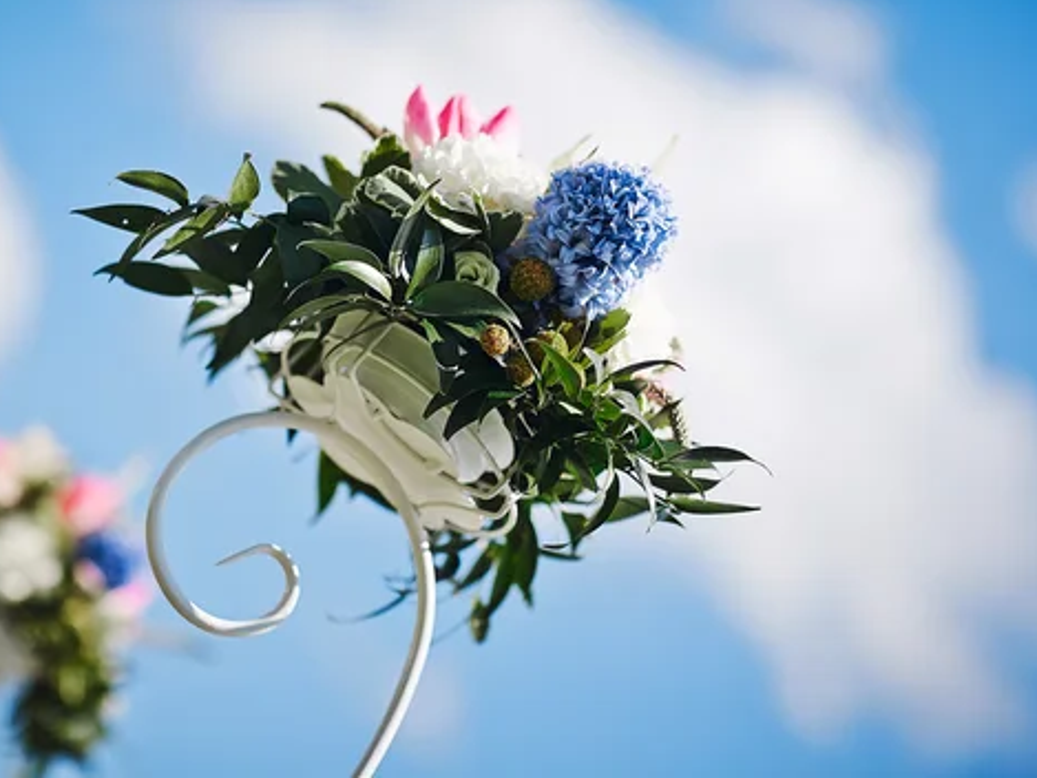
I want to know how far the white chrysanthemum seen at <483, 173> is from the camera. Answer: 113.1 centimetres.
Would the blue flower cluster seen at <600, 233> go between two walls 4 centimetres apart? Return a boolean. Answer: False
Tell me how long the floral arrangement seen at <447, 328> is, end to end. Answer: 37.8 centimetres.
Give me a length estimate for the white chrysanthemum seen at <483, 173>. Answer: 7.3 centimetres.
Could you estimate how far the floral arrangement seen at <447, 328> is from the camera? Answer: 106.5 centimetres.
